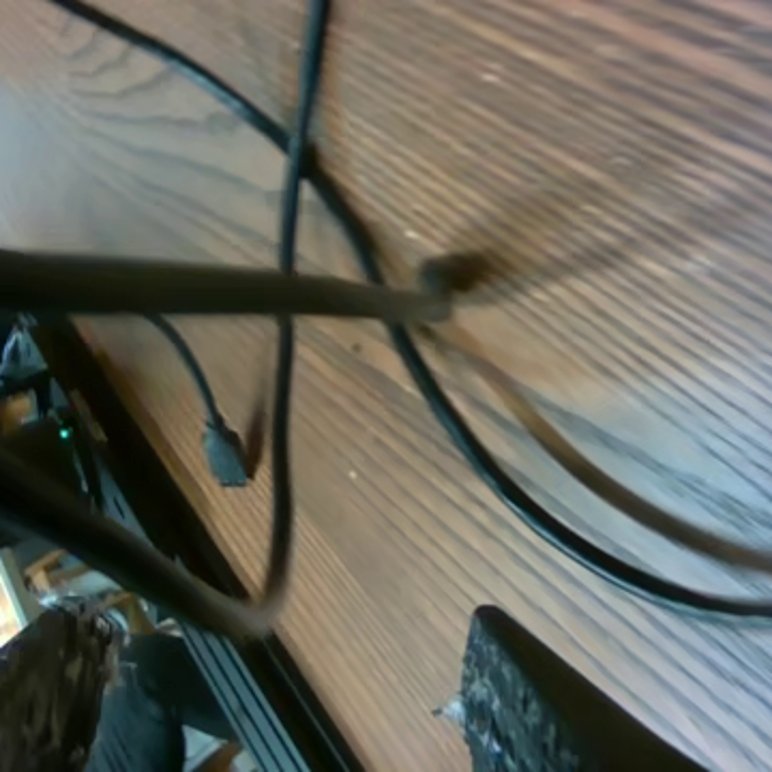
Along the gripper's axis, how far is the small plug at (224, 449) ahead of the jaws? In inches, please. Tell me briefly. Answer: 6.6 in.
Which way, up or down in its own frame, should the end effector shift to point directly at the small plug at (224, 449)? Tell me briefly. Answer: You'd move down.
